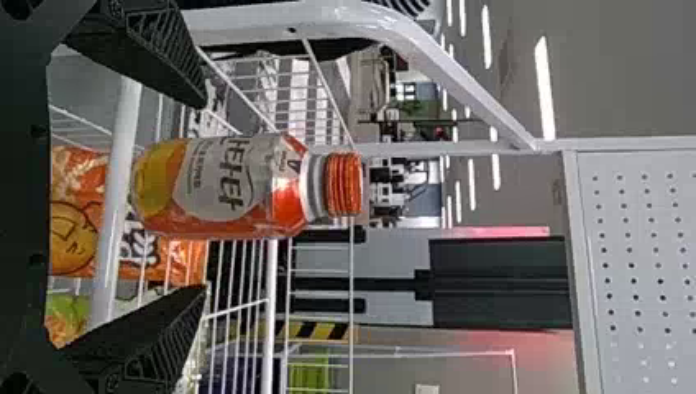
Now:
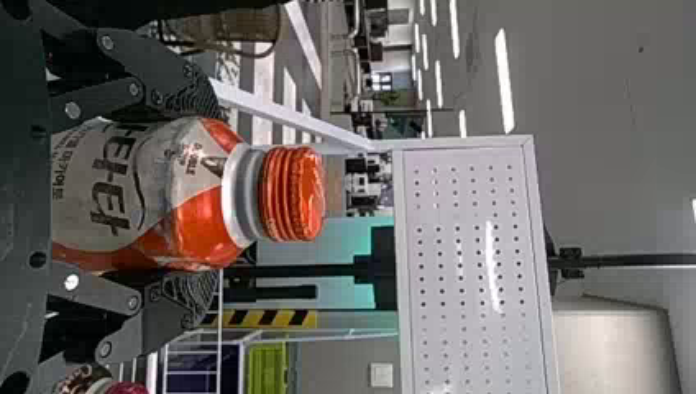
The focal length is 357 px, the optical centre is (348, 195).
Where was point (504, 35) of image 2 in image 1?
[546, 43]
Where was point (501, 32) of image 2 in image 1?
[542, 40]
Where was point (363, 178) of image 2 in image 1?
[387, 187]
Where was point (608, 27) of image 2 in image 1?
[673, 31]
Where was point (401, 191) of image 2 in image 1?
[576, 199]
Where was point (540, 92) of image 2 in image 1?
[587, 102]
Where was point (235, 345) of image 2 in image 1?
[276, 359]
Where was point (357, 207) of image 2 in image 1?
[380, 217]
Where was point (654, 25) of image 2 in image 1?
out of view
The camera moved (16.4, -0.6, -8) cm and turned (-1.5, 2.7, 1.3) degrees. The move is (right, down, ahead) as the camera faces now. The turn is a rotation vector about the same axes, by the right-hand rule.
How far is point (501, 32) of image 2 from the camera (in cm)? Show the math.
Match in image 1: (542, 40)
Lens distortion: small
Corrected for the turn = (542, 40) rotated by (1.5, -2.7, -1.3) degrees = (519, 28)
Parallax in x = 519 - 501 = 18 px
Pixels from centre = 519 - 348 = 171 px
Depth = (focal length * move right - pixels from centre * move ahead) / parallax = (357 * 16.4 - 171 * (-8)) / 18 = (5854.8 - (-1368)) / 18 = 7222.8 / 18 = 401.3 cm
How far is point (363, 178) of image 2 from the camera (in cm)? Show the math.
Match in image 1: (387, 187)
Lens distortion: small
Corrected for the turn = (387, 187) rotated by (1.5, -2.7, -1.3) degrees = (370, 177)
Parallax in x = 370 - 363 = 7 px, too small to triangulate
Depth by eye ≈ 802.5 cm
